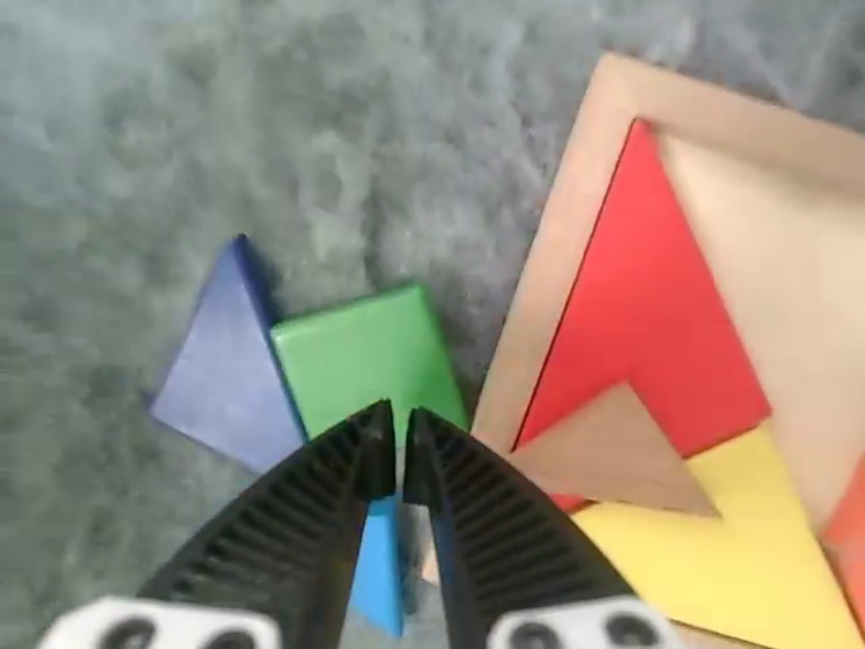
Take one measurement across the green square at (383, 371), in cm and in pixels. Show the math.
Physical size ≈ 3.7 cm
Edge pixels: (292, 399), (447, 352)
Apparent size = √((447 - 292)² + (399 - 352)²) = 162 px
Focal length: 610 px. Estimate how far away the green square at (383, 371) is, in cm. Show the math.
Distance = focal length × physical size / apparent size = 610 × 3.7 / 162 = 13.9 cm
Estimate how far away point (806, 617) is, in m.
0.139
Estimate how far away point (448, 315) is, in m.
0.142
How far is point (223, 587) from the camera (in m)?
0.079
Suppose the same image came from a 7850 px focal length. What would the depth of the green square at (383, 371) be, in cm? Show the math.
Distance = focal length × physical size / apparent size = 7850 × 3.7 / 162 = 179.3 cm
